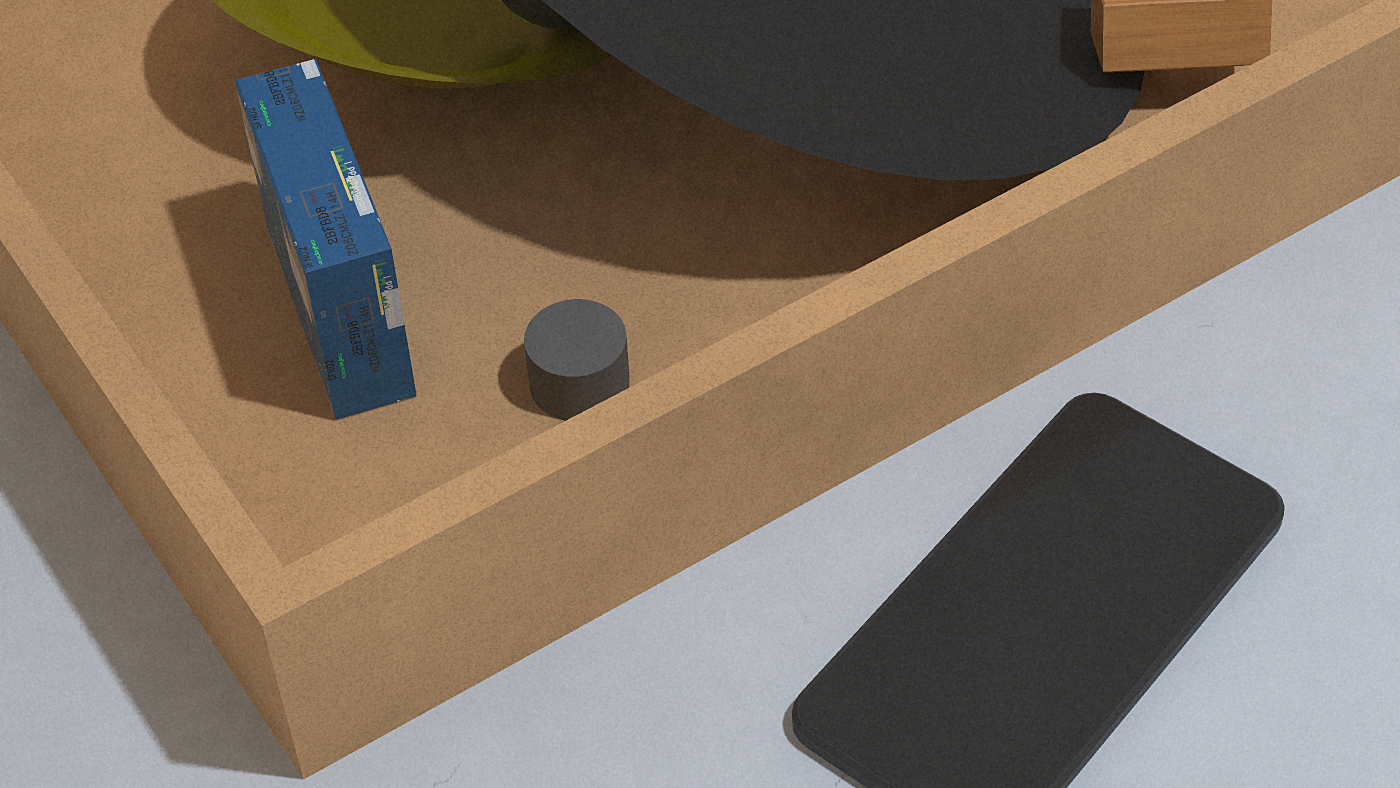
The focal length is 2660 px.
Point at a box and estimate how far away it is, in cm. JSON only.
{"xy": [327, 238], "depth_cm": 77.3}
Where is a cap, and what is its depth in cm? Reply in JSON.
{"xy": [575, 357], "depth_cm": 80.3}
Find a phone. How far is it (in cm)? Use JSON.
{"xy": [1041, 609], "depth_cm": 76.0}
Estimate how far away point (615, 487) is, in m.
0.733
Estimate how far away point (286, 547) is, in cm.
78.8
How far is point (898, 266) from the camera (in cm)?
75.6
